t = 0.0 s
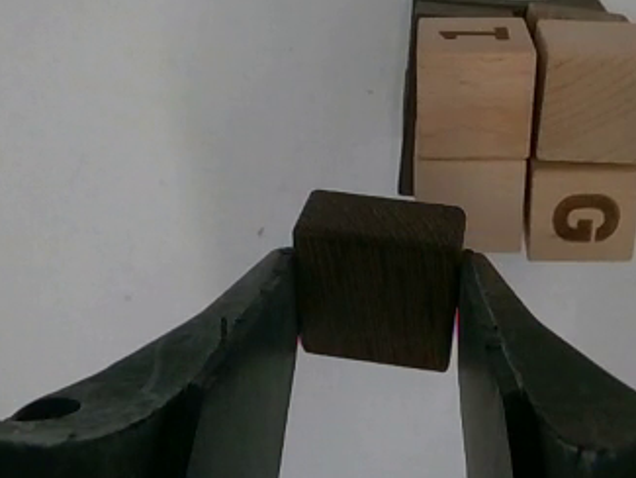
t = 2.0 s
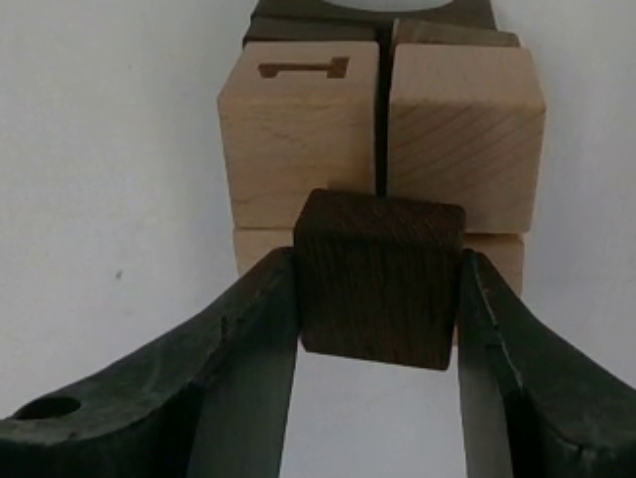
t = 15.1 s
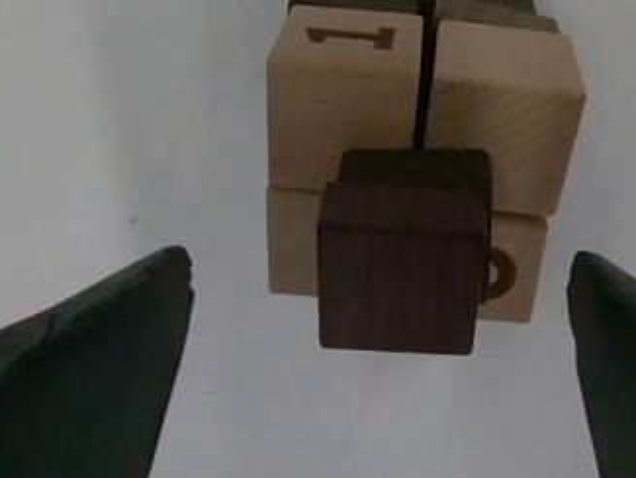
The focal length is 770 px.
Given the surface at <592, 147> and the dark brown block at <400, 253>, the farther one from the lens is the surface at <592, 147>.
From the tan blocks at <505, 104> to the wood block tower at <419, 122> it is 0.7 inches.
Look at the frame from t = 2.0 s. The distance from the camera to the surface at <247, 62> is 6.3 inches.
